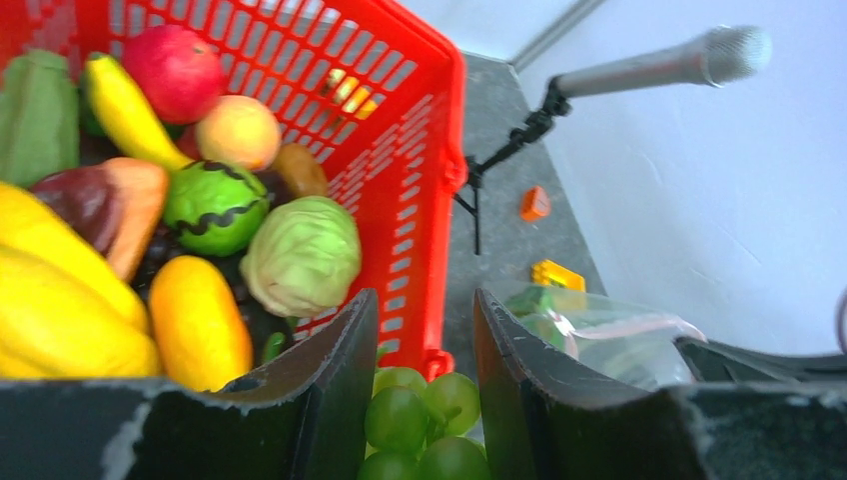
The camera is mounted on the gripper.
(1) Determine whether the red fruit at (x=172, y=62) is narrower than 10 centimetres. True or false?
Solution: true
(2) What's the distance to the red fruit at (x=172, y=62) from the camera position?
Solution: Looks like 34.7 centimetres.
